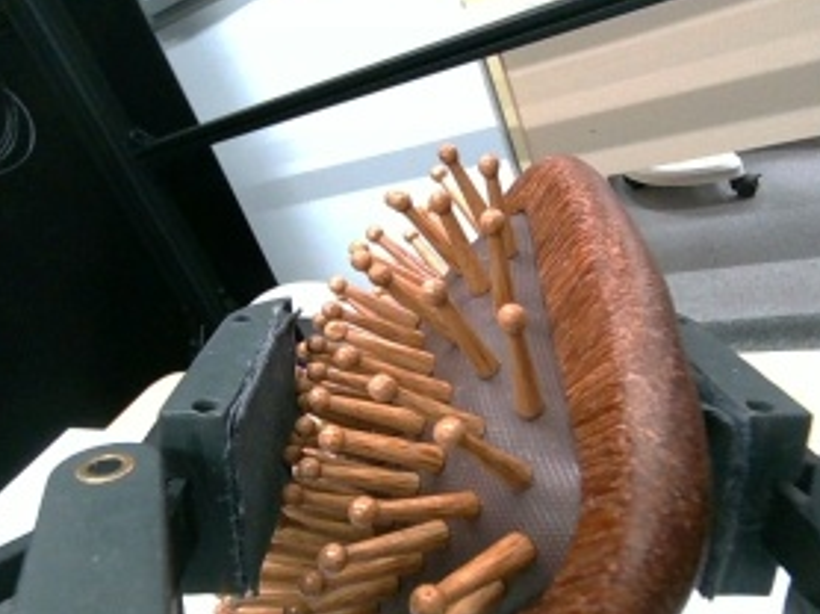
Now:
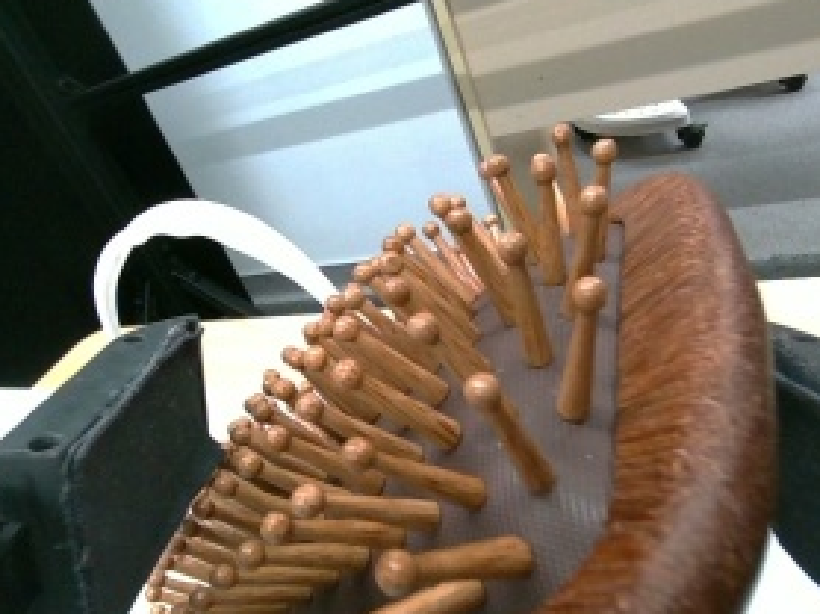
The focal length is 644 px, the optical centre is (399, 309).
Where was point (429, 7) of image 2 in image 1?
[484, 65]
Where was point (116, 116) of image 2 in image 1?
[182, 165]
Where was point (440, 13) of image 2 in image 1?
[495, 70]
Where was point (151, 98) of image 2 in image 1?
[220, 148]
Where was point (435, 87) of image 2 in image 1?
[487, 139]
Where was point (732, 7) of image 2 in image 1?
[789, 63]
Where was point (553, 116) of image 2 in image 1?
[605, 168]
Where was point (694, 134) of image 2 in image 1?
[748, 184]
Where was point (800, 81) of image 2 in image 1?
out of view
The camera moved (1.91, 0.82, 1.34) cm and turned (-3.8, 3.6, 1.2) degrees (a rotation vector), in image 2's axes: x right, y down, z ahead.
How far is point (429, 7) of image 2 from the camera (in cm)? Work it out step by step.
In image 1: (484, 65)
Lens distortion: small
With the camera's turn undone = (484, 65) rotated by (3.8, -3.6, -1.2) degrees = (439, 15)
Parallax in x = 439 - 429 = 10 px
Pixels from centre = 439 - 399 = 40 px
Depth = (focal length × move right - pixels from centre × move ahead) / parallax = (644 × 1.91 - 40 × 1.34) / 10 = (1230.04 - 53.6) / 10 = 1176.44 / 10 = 117.6 cm
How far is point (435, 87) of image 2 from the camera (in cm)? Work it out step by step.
In image 1: (487, 139)
Lens distortion: small
With the camera's turn undone = (487, 139) rotated by (3.8, -3.6, -1.2) degrees = (443, 92)
Parallax in x = 443 - 435 = 8 px, too small to triangulate
Depth by eye ≈ 128.8 cm
